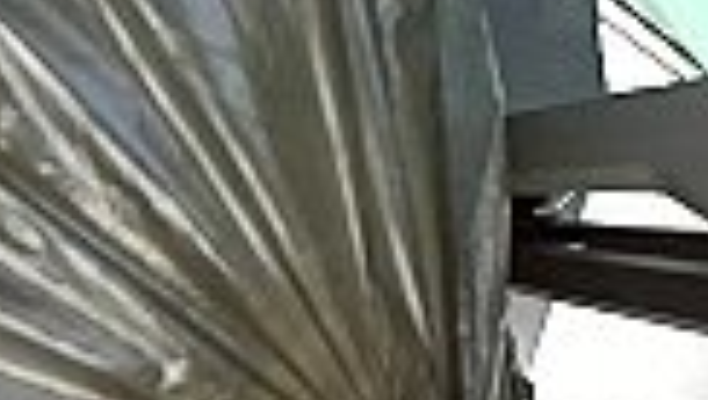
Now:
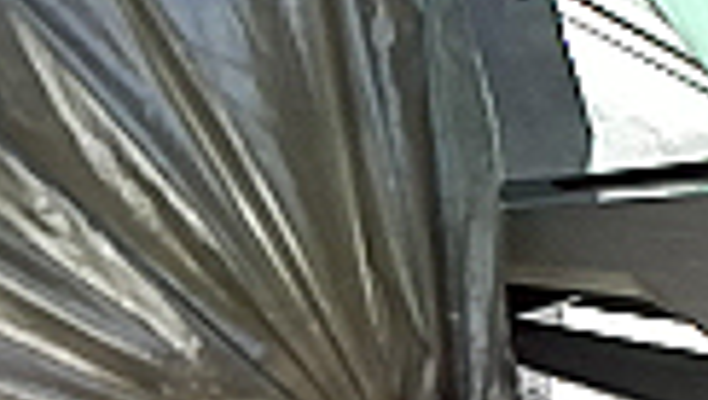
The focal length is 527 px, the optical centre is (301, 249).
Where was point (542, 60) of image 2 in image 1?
[575, 34]
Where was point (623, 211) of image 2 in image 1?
[656, 110]
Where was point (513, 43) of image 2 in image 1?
[549, 11]
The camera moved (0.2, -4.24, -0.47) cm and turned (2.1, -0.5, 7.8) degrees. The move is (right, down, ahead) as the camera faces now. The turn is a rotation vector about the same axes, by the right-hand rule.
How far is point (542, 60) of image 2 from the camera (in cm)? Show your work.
In image 1: (575, 34)
Lens distortion: small
Without the rotation = (575, 34) rotated by (-2.1, 0.5, -7.8) degrees = (546, 20)
Disparity in y = 20 − 60 = -40 px
Pixels from centre = 20 − 249 = -229 px
Depth = (focal length × move down − pixels from centre × move ahead) ÷ disparity = (527 × (-4.24) − (-229) × (-0.47)) ÷ (-40) = (-2234.48 − 107.63) ÷ (-40) = -2342.11 ÷ (-40) = 58.6 cm
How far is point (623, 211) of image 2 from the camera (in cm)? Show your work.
In image 1: (656, 110)
Lens distortion: small
Without the rotation = (656, 110) rotated by (-2.1, 0.5, -7.8) degrees = (638, 83)
Disparity in y = 83 − 211 = -128 px
Pixels from centre = 83 − 249 = -166 px
Depth = (focal length × move down − pixels from centre × move ahead) ÷ disparity = (527 × (-4.24) − (-166) × (-0.47)) ÷ (-128) = (-2234.48 − 78.02) ÷ (-128) = -2312.5 ÷ (-128) = 18.1 cm
